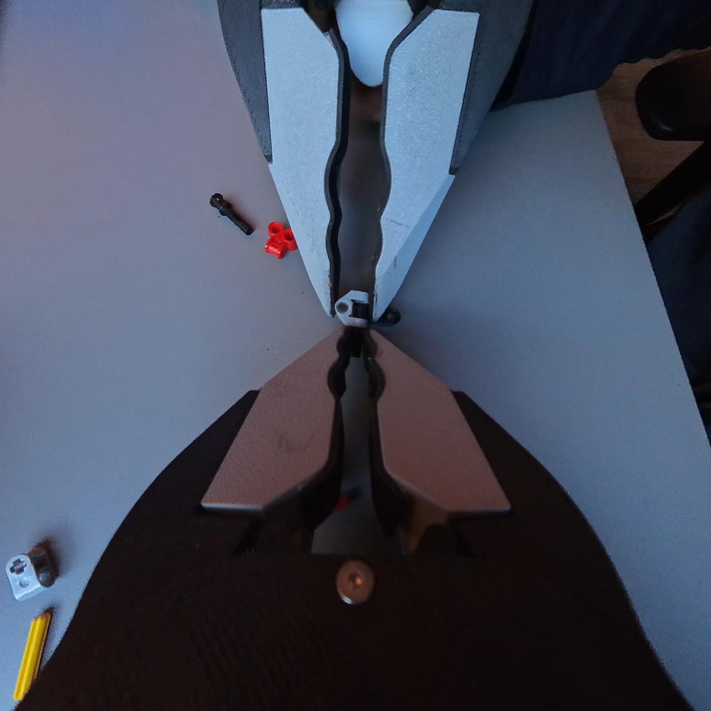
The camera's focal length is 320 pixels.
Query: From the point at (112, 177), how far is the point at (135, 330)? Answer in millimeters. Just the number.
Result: 83
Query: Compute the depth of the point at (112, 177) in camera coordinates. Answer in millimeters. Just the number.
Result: 161
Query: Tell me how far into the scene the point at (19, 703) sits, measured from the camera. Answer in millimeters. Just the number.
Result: 41
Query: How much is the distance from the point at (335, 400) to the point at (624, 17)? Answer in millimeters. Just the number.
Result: 284
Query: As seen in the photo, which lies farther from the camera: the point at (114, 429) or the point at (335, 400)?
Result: point at (114, 429)
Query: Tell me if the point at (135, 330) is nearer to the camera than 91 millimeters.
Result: no
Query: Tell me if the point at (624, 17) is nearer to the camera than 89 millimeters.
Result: no
